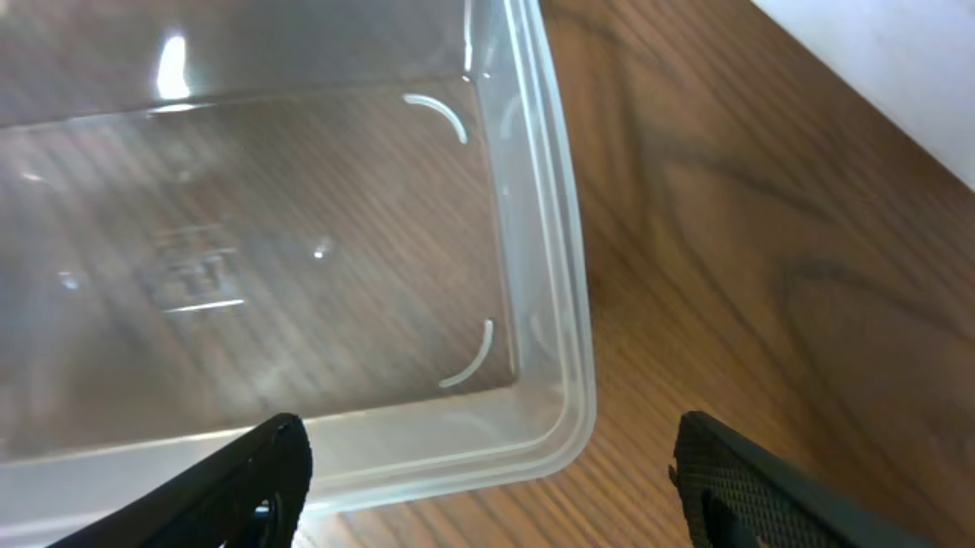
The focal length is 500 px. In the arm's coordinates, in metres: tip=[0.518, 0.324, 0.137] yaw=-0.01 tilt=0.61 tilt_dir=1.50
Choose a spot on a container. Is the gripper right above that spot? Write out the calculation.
Container: at (293, 242)
Where the gripper would land: (470, 398)
Gap right in the picture ≈ -0.089 m
Gap up in the picture ≈ 0.074 m
Picture right, in the arm's axes = (cos(yaw), sin(yaw)) = (cos(-0.01), sin(-0.01)) = (1.000, -0.010)
Picture up, in the arm's axes = (-sin(yaw), cos(yaw)) = (0.010, 1.000)
Move = gap right × picture right + gap up × picture up = -0.089 × (1.000, -0.010) + 0.074 × (0.010, 1.000) = (-0.088, 0.075) m
New position = tip + move = (0.518, 0.324) + (-0.088, 0.075) = (0.430, 0.399) m
Length of the move = √((-0.088)² + 0.075²) = 0.116 m
Lined up (within 0.02 m)? 0.116 ≥ 0.02, so no
